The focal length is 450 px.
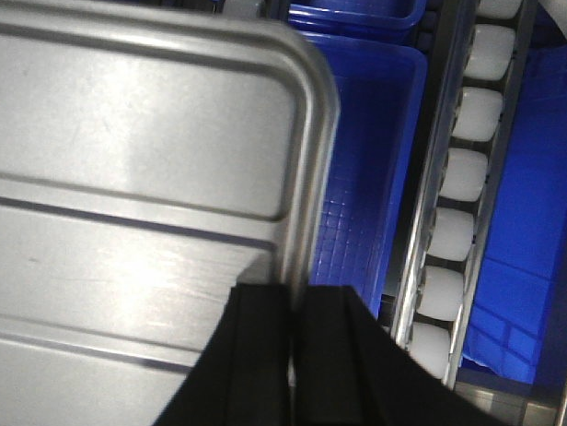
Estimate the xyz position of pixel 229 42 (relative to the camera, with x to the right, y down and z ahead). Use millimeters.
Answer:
(-13, -41, 108)

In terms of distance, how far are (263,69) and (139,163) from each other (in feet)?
0.131

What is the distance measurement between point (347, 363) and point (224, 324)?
0.089 ft

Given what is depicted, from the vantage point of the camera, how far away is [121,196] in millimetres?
120

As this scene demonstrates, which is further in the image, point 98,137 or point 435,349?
point 435,349

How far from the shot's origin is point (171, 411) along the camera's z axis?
0.234ft

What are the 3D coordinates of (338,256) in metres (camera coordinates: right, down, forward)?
(0.085, 0.068, 0.711)

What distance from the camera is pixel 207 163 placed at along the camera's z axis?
11.5 cm

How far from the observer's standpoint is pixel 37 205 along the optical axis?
125 millimetres

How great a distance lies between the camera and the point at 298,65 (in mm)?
107

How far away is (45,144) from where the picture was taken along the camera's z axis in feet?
0.392

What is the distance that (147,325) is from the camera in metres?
0.130

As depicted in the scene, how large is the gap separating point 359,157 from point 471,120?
0.455m

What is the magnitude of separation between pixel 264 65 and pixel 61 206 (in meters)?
0.066

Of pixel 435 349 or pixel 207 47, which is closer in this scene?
pixel 207 47

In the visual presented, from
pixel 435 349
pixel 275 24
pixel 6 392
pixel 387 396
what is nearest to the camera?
pixel 387 396

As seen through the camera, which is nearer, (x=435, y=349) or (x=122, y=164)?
(x=122, y=164)

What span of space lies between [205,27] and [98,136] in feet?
0.127

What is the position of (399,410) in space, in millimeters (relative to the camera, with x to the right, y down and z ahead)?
(17, 29, 68)

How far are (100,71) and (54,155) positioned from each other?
0.99 inches

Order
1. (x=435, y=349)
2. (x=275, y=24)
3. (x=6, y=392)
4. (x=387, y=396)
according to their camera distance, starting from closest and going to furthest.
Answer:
(x=387, y=396)
(x=275, y=24)
(x=6, y=392)
(x=435, y=349)

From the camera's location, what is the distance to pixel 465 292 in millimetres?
270

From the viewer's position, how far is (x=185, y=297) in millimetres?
126
